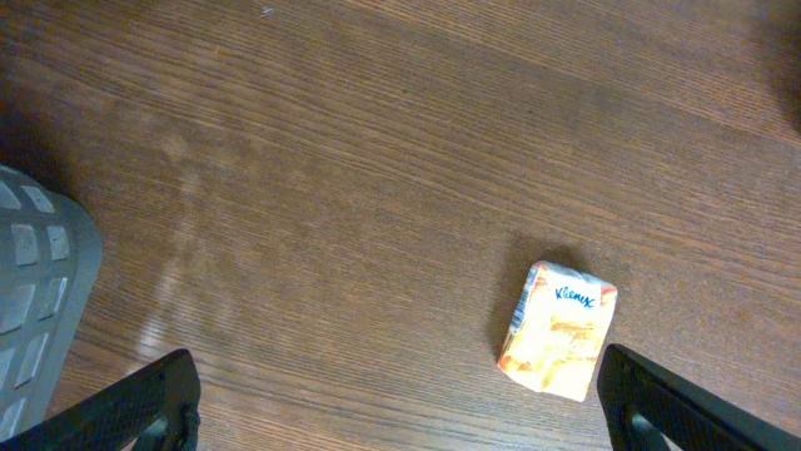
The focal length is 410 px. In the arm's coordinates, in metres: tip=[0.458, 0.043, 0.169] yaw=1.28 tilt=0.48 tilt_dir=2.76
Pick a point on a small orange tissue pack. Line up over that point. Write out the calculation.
Small orange tissue pack: at (566, 307)
Where the gripper would land: (387, 283)
Error right in the picture ≈ 0.110 m
Error up in the picture ≈ -0.012 m
Picture right, in the arm's axes = (cos(yaw), sin(yaw)) = (cos(1.28), sin(1.28)) = (0.287, 0.958)
Picture up, in the arm's axes = (-sin(yaw), cos(yaw)) = (-0.958, 0.287)
Move = error right × picture right + error up × picture up = 0.110 × (0.287, 0.958) + (-0.012) × (-0.958, 0.287) = (0.043, 0.102) m
Goal = tip + move = (0.458, 0.043) + (0.043, 0.102) = (0.501, 0.145) m
Distance to move = √(0.043² + 0.102²) = 0.111 m
Lined up before the move (within 0.02 m)? 0.111 ≥ 0.02, so no
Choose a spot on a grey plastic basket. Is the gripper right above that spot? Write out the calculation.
Grey plastic basket: at (51, 248)
Where the gripper would land: (387, 283)
Error right in the picture ≈ -0.171 m
Error up in the picture ≈ 0.024 m
Picture right, in the arm's axes = (cos(yaw), sin(yaw)) = (cos(1.28), sin(1.28)) = (0.287, 0.958)
Picture up, in the arm's axes = (-sin(yaw), cos(yaw)) = (-0.958, 0.287)
Move = error right × picture right + error up × picture up = -0.171 × (0.287, 0.958) + 0.024 × (-0.958, 0.287) = (-0.072, -0.157) m
Goal = tip + move = (0.458, 0.043) + (-0.072, -0.157) = (0.386, -0.114) m
Distance to move = √((-0.072)² + (-0.157)²) = 0.173 m
Lined up (within 0.02 m)? 0.173 ≥ 0.02, so no
